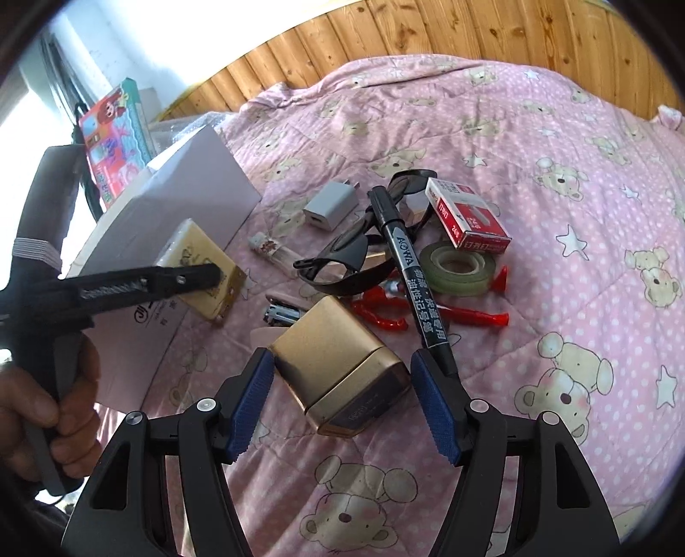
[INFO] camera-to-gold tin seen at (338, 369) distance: 10.8cm
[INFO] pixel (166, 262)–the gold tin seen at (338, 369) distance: 13.9cm
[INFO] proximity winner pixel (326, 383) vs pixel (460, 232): pixel (326, 383)
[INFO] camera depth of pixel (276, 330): 16.2cm
